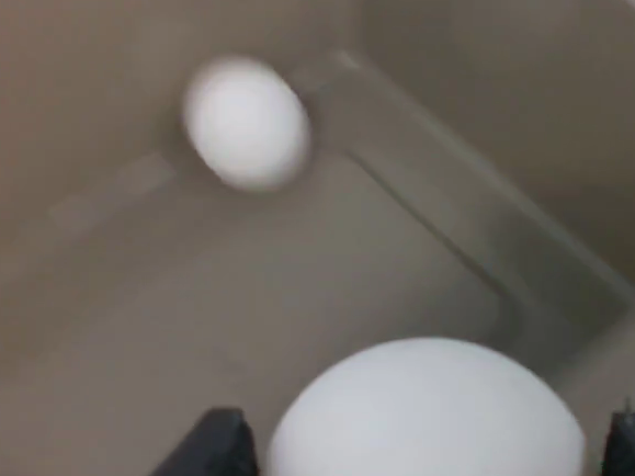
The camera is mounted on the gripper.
Operator: What distance separates the surface at 127,283 from the camera in millimetres?
Robot: 321
Operator: How much distance separates the camera from the surface at 451,94 in millimetres?
Robot: 345
Operator: Work out how far the surface at 273,294 is from the camera's viewpoint. (Unit: millimetres)
Robot: 317
Operator: From the camera, how far is the surface at 253,15 in millimetres?
Robot: 374
